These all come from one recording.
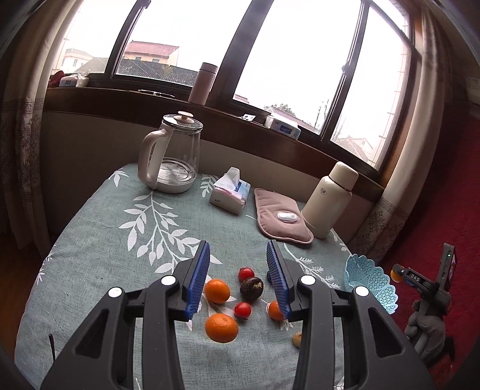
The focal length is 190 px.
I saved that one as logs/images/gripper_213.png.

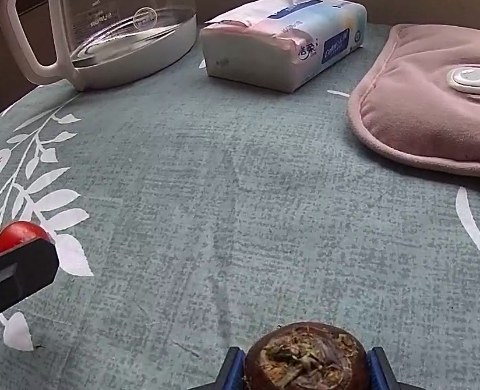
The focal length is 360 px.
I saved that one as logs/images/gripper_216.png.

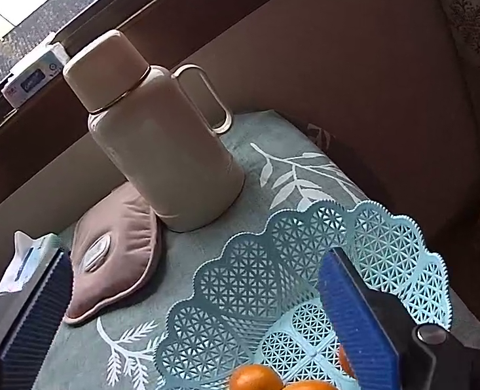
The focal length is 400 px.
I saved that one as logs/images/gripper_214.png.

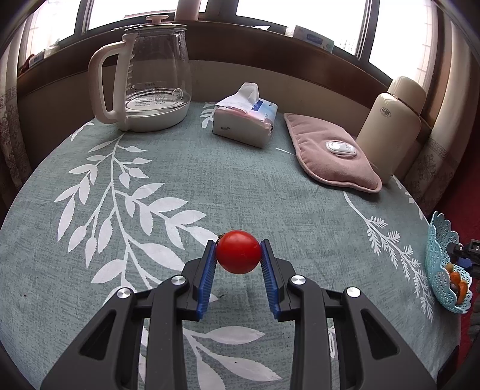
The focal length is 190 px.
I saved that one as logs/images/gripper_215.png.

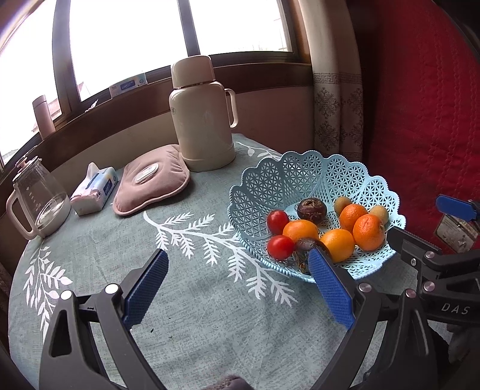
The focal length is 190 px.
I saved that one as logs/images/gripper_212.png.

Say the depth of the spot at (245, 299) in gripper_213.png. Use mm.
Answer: 284
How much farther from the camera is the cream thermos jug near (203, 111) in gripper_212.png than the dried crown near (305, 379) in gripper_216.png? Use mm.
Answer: 232
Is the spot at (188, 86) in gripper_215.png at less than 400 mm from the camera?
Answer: yes
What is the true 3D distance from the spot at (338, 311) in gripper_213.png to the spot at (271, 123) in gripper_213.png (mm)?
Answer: 669
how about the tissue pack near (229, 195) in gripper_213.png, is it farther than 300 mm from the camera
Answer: yes
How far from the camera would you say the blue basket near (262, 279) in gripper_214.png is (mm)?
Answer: 342
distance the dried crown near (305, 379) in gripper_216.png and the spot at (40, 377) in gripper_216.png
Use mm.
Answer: 119
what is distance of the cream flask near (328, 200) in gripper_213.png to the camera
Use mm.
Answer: 511
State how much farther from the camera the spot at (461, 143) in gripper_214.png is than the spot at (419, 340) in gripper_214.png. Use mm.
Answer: 841
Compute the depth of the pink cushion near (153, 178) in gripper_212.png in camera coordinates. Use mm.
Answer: 319
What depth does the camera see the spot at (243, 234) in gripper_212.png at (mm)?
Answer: 183
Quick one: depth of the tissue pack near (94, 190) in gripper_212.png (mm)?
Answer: 319
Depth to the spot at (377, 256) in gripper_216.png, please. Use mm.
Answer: 141
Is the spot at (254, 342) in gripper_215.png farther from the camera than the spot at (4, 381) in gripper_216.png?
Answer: no
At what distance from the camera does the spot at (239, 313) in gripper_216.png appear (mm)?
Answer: 135
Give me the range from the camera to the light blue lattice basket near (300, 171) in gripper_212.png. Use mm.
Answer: 279
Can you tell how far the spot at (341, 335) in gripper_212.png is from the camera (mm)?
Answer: 113
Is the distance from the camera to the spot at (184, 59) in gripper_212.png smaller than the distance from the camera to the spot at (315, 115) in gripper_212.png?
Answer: yes
